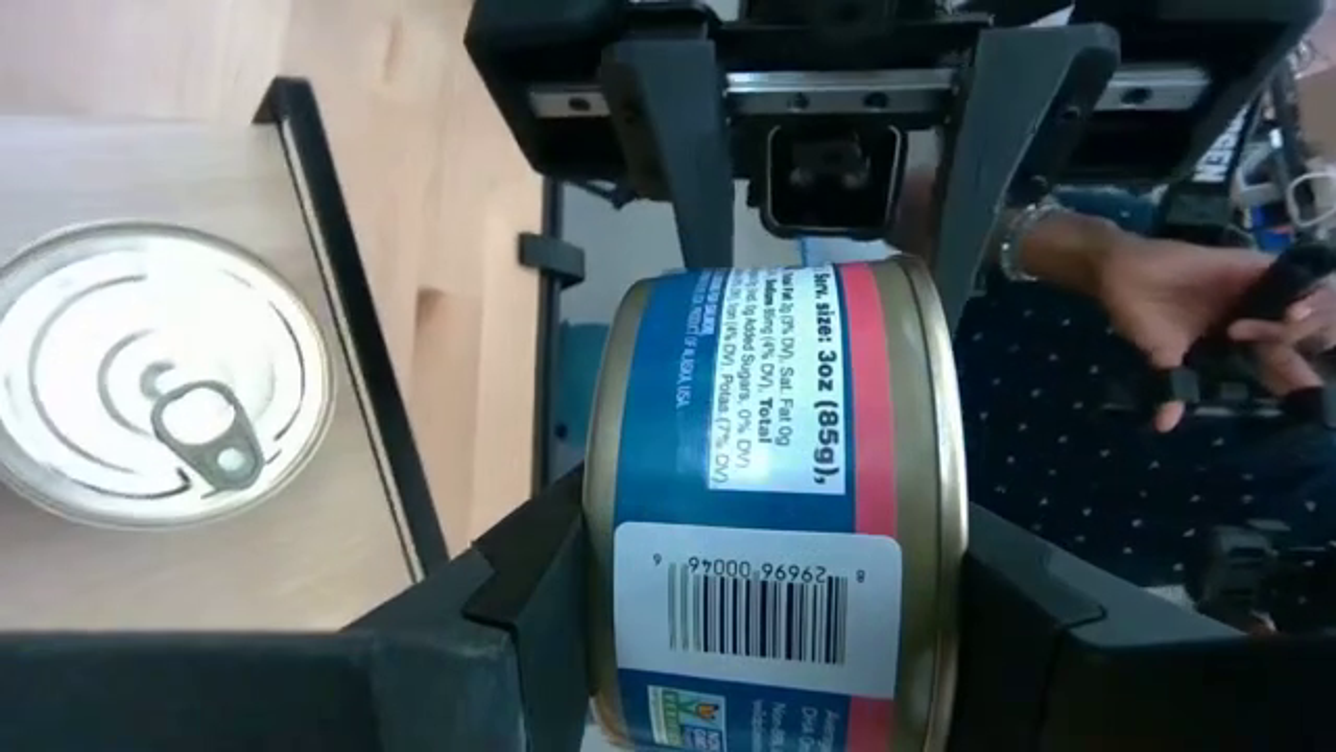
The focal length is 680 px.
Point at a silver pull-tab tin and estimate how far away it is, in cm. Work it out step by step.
Position in the image: (155, 408)
Opposite edges: (168, 224), (168, 527)
Apparent size = 527 - 224 = 303 px
Real size: about 8.9 cm
Depth = focal length * real size / apparent size = 680 * 8.9 / 303 = 20.0 cm
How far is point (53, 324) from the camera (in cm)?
17.6
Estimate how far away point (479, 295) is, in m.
0.477
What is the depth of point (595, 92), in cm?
17.0
